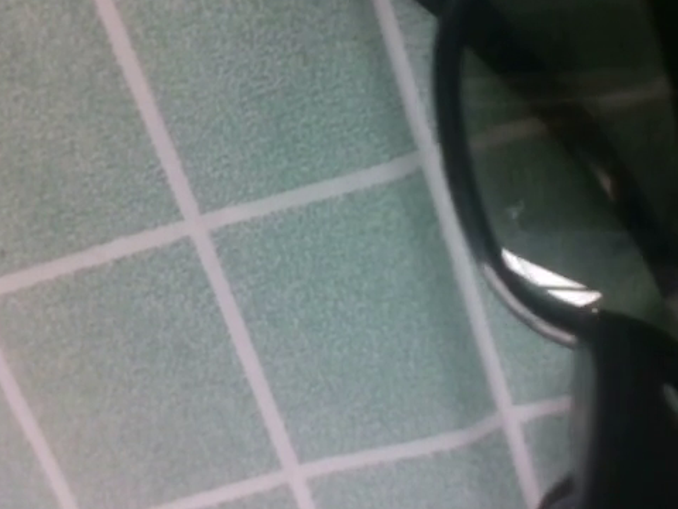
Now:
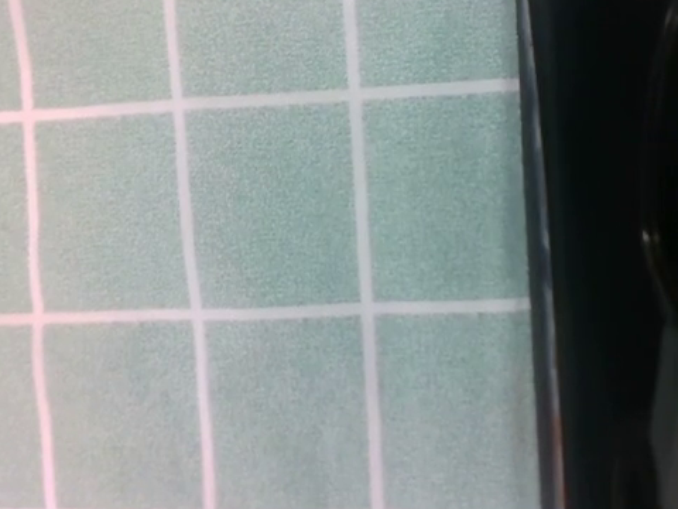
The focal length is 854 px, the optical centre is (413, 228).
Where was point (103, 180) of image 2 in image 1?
out of view
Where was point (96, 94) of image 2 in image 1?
out of view
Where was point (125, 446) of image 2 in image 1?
out of view
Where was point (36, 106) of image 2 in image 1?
out of view
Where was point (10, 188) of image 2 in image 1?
out of view
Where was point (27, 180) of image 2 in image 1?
out of view
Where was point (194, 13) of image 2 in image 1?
out of view
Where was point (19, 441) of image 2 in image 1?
out of view
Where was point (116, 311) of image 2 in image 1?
out of view
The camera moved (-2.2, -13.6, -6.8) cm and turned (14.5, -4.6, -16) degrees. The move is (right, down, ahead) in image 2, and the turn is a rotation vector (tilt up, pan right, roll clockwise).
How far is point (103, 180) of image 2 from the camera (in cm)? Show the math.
In image 1: out of view, so can't triangulate
Depth: about 21.2 cm
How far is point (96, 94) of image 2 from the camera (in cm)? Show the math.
In image 1: out of view, so can't triangulate
Depth: about 21.1 cm
